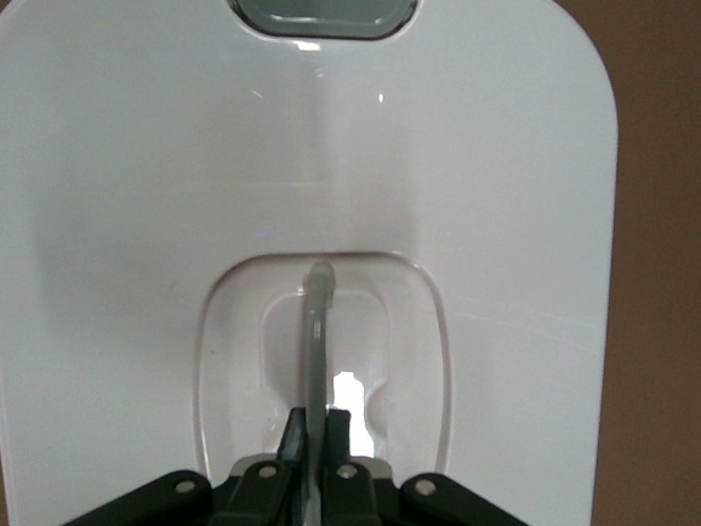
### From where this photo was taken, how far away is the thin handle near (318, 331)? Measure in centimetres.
15.9 centimetres

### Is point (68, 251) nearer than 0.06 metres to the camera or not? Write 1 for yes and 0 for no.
0

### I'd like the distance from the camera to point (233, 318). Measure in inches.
6.5 inches

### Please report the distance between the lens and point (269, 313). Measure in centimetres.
16.6 centimetres

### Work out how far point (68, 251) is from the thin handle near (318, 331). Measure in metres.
0.088 metres

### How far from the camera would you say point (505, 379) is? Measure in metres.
0.178 metres

